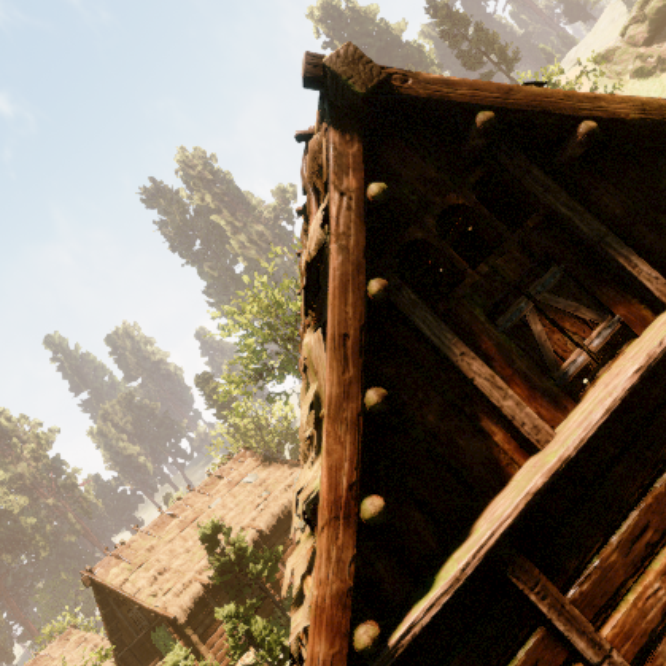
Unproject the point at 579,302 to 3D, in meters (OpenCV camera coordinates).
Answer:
(2.59, -0.33, 5.37)

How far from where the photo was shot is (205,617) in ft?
78.8

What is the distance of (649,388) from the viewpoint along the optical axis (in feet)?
15.6

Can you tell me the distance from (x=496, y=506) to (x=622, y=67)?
173 ft

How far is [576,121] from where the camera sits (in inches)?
209

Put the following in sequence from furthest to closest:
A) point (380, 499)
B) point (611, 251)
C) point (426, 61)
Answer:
point (426, 61), point (611, 251), point (380, 499)

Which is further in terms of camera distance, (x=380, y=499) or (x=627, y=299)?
(x=627, y=299)

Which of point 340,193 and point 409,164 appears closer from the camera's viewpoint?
point 340,193

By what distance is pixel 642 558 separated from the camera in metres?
4.35

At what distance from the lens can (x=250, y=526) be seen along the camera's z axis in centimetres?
2788

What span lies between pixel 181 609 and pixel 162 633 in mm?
1892

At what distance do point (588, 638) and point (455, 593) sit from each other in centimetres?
107

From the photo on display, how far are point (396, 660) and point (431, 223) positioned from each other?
13.2ft

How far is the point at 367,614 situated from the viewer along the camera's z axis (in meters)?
4.13

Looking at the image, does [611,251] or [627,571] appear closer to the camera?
[627,571]

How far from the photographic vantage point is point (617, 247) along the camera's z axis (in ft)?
17.6

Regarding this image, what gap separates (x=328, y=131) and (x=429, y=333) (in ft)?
7.59

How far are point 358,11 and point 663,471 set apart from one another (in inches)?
3581

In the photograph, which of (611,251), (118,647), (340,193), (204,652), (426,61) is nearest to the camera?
(340,193)

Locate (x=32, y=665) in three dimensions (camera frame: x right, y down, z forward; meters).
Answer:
(-22.61, 24.95, 38.41)

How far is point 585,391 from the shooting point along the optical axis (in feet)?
16.8

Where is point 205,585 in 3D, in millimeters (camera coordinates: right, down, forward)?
(-6050, 11984, 24290)

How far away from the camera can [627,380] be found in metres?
4.59
